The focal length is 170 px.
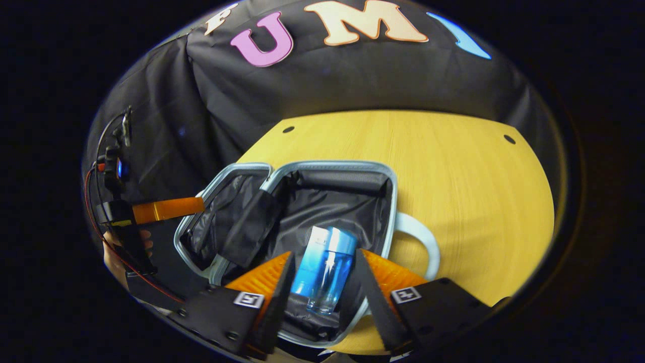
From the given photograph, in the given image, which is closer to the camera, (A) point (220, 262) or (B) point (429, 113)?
(A) point (220, 262)

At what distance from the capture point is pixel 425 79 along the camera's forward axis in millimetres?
353

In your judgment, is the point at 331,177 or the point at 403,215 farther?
the point at 331,177

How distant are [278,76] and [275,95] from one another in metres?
0.107

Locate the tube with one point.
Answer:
[308,267]

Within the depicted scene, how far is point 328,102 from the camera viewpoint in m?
0.572

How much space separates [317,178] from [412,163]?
0.225 meters

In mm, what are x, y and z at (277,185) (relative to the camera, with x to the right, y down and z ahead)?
(-88, 0, 308)

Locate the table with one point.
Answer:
(468,171)

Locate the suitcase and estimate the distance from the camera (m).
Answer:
[388,201], 0.217 m

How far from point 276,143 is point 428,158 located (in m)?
0.518

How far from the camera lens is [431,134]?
383mm

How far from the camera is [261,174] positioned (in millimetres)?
351

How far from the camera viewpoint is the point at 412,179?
303mm

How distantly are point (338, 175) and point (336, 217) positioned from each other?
8.3 cm

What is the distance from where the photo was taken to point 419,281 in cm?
7.4

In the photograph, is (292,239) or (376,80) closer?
(292,239)

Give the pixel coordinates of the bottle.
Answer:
(330, 275)

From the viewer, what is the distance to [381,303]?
6.0 centimetres

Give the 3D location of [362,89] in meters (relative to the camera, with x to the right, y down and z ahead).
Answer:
(0.142, -0.400, 0.482)

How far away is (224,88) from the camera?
567 mm
